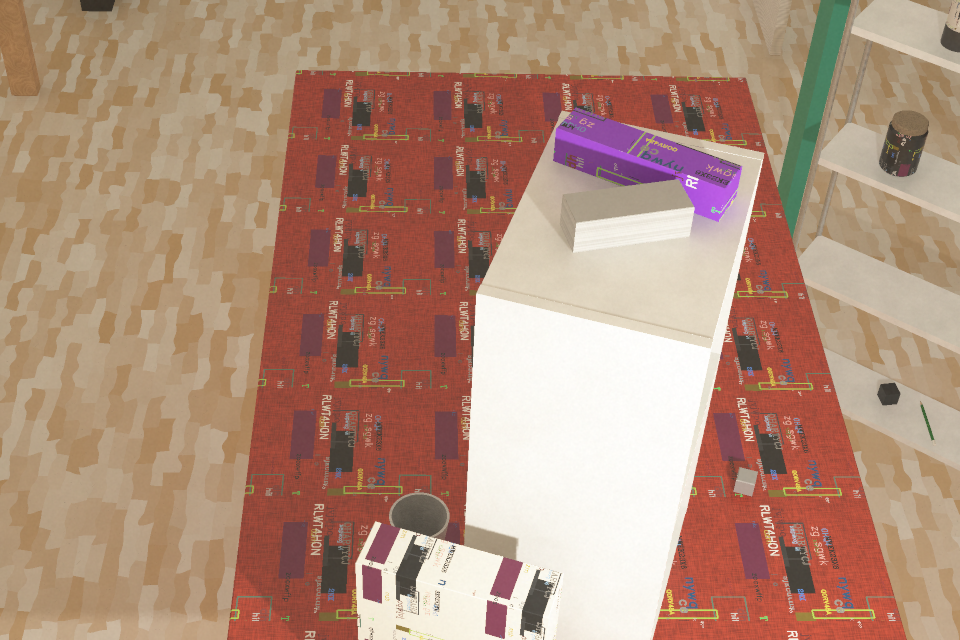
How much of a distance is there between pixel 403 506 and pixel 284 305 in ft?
1.556

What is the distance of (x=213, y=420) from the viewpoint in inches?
122.95

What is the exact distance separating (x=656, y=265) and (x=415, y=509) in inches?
21.89

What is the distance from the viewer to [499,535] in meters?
1.485

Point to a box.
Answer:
(645,160)

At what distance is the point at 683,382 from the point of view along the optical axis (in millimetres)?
1260

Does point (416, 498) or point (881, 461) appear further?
point (881, 461)

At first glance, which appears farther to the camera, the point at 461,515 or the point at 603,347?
the point at 461,515

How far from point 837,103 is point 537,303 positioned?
3.075 m

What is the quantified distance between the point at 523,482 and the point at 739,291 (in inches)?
31.96

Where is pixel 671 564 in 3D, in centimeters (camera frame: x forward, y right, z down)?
(173.5, 23.4, 29.9)

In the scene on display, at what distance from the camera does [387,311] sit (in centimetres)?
206.2

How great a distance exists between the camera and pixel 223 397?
317.4 centimetres

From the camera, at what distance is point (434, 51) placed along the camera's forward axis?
4224 mm

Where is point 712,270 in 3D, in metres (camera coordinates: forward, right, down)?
(1.299, 0.213, -0.045)

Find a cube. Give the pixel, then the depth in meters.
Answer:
(745,481), 1.821 meters

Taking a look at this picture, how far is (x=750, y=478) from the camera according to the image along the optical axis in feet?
5.986

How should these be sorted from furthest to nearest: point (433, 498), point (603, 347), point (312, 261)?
1. point (312, 261)
2. point (433, 498)
3. point (603, 347)

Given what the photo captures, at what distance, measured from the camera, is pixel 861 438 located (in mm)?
3156
